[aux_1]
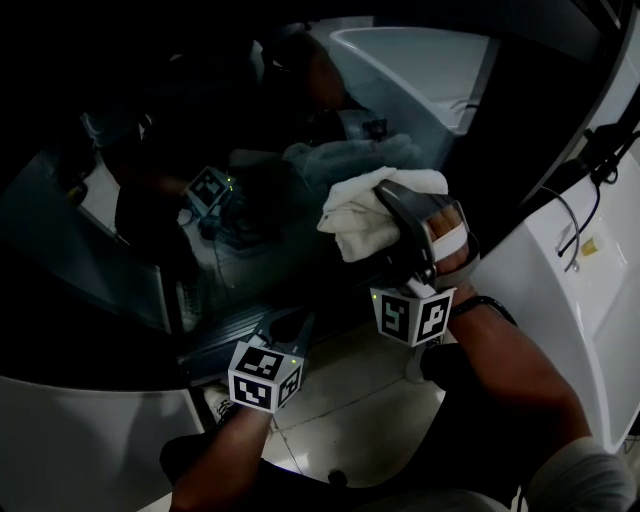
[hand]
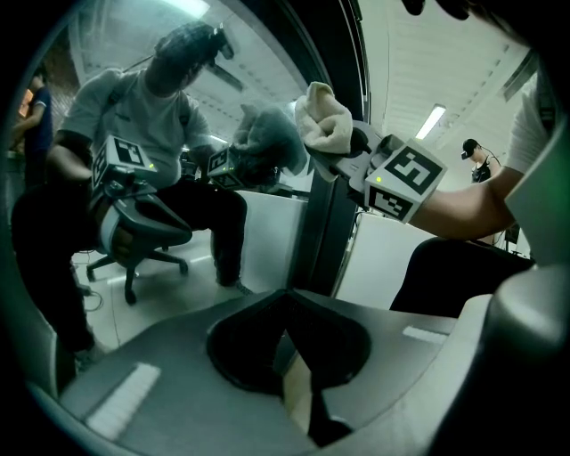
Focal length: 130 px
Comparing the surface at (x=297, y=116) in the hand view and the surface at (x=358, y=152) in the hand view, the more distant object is the surface at (x=358, y=152) in the hand view.
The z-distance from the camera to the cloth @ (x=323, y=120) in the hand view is 4.9 inches.
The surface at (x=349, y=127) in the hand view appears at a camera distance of 4.5 inches.
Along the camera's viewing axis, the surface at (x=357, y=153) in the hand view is 6.4 inches out.
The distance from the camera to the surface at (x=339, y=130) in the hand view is 4.5 inches.
